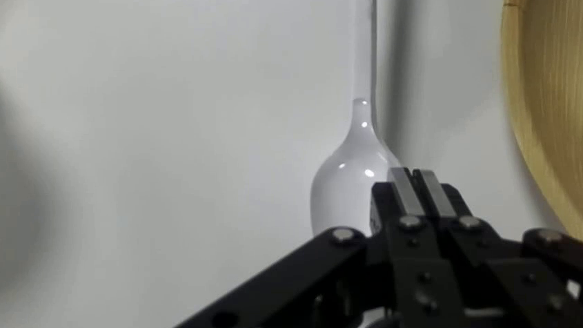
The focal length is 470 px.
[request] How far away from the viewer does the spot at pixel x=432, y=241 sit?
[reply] Roughly 11.3 cm from the viewpoint.
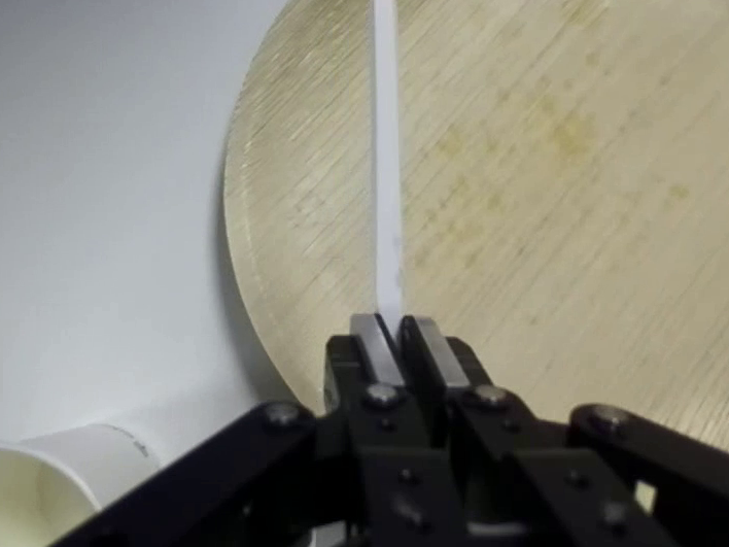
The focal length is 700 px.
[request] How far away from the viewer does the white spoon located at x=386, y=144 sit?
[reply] Roughly 18.1 cm from the viewpoint.
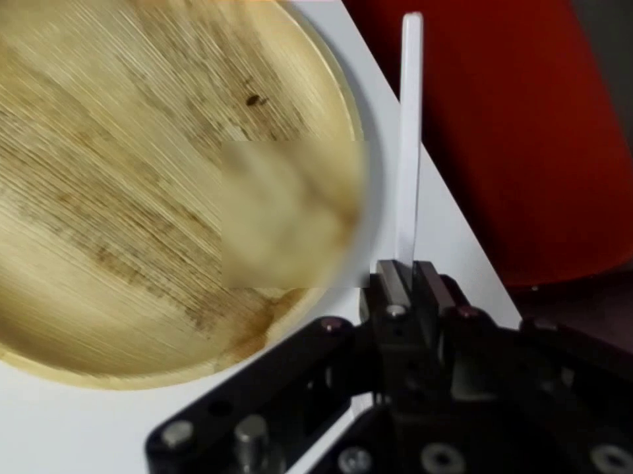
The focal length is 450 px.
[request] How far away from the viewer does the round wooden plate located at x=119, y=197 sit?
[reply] Roughly 26.4 cm from the viewpoint.
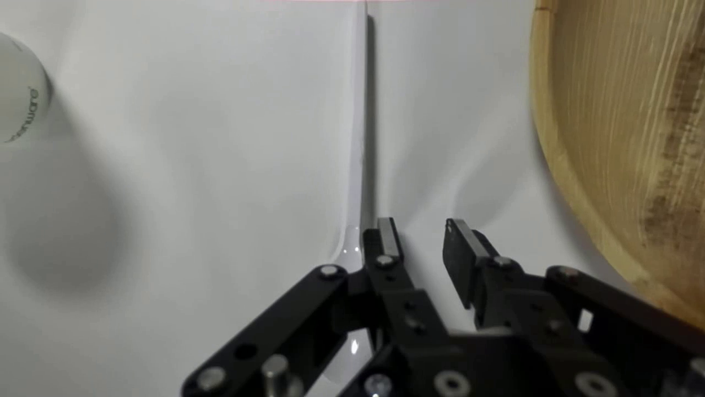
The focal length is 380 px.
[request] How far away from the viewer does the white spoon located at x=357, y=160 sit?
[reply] Roughly 17.3 cm from the viewpoint.
